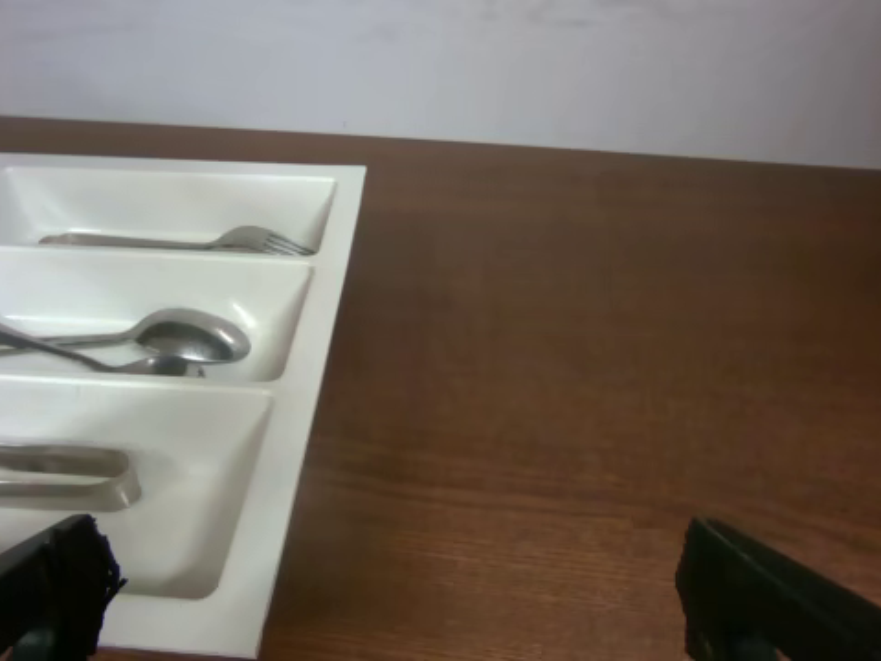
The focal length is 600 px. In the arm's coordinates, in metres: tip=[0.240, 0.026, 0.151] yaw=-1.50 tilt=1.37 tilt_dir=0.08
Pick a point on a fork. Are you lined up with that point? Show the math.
Fork: at (250, 237)
Spot straight below the gripper: below the image
Gap right in the image ≈ -0.110 m
Gap up in the image ≈ 0.330 m
Image right, in the arm's axes = (cos(yaw), sin(yaw)) = (cos(-1.50), sin(-1.50)) = (0.071, -0.997)
Image up, in the arm's axes = (-sin(yaw), cos(yaw)) = (0.997, 0.071)
Move = gap right · image right + gap up · image up = -0.110 · (0.071, -0.997) + 0.330 · (0.997, 0.071) = (0.321, 0.133) m
New position = tip + move = (0.240, 0.026) + (0.321, 0.133) = (0.561, 0.159) m
Length of the move = √(0.321² + 0.133²) = 0.347 m
Lined up (within 0.02 m)? 0.347 ≥ 0.02, so no
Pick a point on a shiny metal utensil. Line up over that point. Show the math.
Shiny metal utensil: at (107, 494)
Spot straight below the gripper: below the image
Gap right in the image ≈ -0.149 m
Gap up in the image ≈ 0.131 m
Image right, in the arm's axes = (cos(yaw), sin(yaw)) = (cos(-1.50), sin(-1.50)) = (0.071, -0.997)
Image up, in the arm's axes = (-sin(yaw), cos(yaw)) = (0.997, 0.071)
Move = gap right · image right + gap up · image up = -0.149 · (0.071, -0.997) + 0.131 · (0.997, 0.071) = (0.120, 0.158) m
New position = tip + move = (0.240, 0.026) + (0.120, 0.158) = (0.360, 0.184) m
Length of the move = √(0.120² + 0.158²) = 0.198 m
Lined up already (within 0.02 m)? 0.198 ≥ 0.02, so no
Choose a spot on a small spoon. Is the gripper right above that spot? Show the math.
Small spoon: at (197, 336)
Spot straight below the gripper: below the image
Gap right in the image ≈ -0.125 m
Gap up in the image ≈ 0.230 m
Image right, in the arm's axes = (cos(yaw), sin(yaw)) = (cos(-1.50), sin(-1.50)) = (0.071, -0.997)
Image up, in the arm's axes = (-sin(yaw), cos(yaw)) = (0.997, 0.071)
Move = gap right · image right + gap up · image up = -0.125 · (0.071, -0.997) + 0.230 · (0.997, 0.071) = (0.220, 0.141) m
New position = tip + move = (0.240, 0.026) + (0.220, 0.141) = (0.460, 0.167) m
Length of the move = √(0.220² + 0.141²) = 0.261 m
Lined up (within 0.02 m)? 0.261 ≥ 0.02, so no
